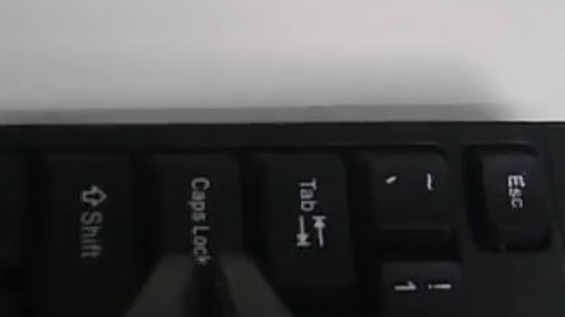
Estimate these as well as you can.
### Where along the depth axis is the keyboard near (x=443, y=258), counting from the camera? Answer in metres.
0.148 m

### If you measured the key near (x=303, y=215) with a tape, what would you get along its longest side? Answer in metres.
0.024 m

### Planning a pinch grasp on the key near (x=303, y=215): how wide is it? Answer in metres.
0.015 m

